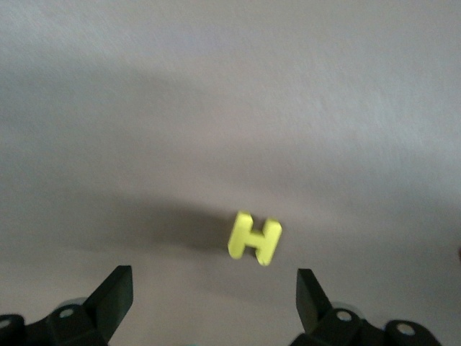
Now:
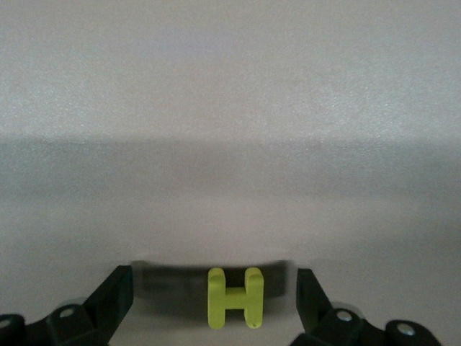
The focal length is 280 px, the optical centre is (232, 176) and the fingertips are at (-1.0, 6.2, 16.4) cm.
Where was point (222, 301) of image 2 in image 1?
[245, 237]
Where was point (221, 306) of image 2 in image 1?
[242, 241]
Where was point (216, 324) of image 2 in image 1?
[235, 254]
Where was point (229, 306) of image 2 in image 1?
[249, 243]
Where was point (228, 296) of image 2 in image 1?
[250, 235]
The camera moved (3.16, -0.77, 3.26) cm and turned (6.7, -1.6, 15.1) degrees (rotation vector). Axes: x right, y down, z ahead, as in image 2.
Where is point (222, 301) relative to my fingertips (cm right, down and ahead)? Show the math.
Same point in image 1: (245, 237)
Lens distortion: small
With the camera's turn undone = (245, 237) rotated by (-6.7, 1.6, -15.1) degrees = (274, 265)
Parallax in x = 274 - 222 = 52 px
Pixels from centre = 274 - 232 = 42 px
Depth = (focal length * move right - pixels from centre * move ahead) / parallax = (280 * 3.16 - 42 * 3.26) / 52 = (884.8 - 136.92) / 52 = 747.88 / 52 = 14.4 cm
Right of the camera = (x - centre x) * depth / focal length = (222 - 232) * 14.4 / 280 = -0.5 cm
Down from the camera = (y - centre y) * depth / focal length = (301 - 176) * 14.4 / 280 = 6.4 cm
From the fingertips = (right, down, depth) - fingertips = (-0.5, 6.4, 14.4) - (-1.0, 6.2, 16.4) = (0.5, 0.2, -2.0) cm
Between the fingers? yes
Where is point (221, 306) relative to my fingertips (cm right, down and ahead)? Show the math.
Same point in image 1: (242, 241)
Lens distortion: small
With the camera's turn undone = (242, 241) rotated by (-6.7, 1.6, -15.1) degrees = (272, 270)
Parallax in x = 272 - 221 = 51 px
Pixels from centre = 272 - 232 = 40 px
Depth = (focal length * move right - pixels from centre * move ahead) / parallax = (280 * 3.16 - 40 * 3.26) / 51 = (884.8 - 130.4) / 51 = 754.4 / 51 = 14.8 cm
Right of the camera = (x - centre x) * depth / focal length = (221 - 232) * 14.8 / 280 = -0.6 cm
Down from the camera = (y - centre y) * depth / focal length = (306 - 176) * 14.8 / 280 = 6.9 cm
From the fingertips = (right, down, depth) - fingertips = (-0.6, 6.9, 14.8) - (-1.0, 6.2, 16.4) = (0.4, 0.7, -1.6) cm
Between the fingers? yes
